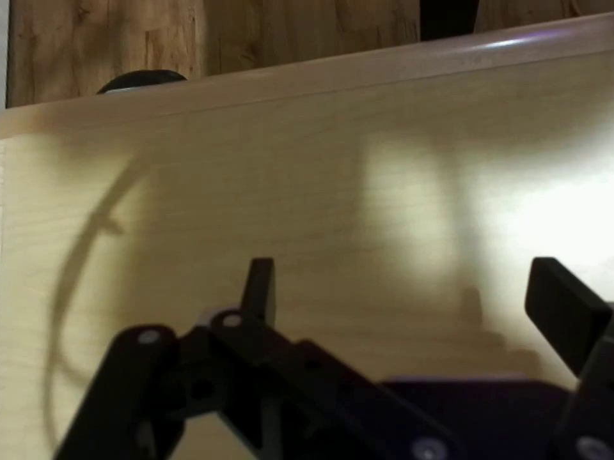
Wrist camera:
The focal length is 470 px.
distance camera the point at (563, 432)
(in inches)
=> 2.8 in
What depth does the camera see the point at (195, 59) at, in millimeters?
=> 1142 mm
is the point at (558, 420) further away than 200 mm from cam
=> no
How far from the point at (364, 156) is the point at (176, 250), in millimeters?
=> 110 mm
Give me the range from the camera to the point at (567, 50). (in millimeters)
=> 218 mm
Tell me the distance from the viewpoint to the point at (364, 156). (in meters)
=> 0.233 m
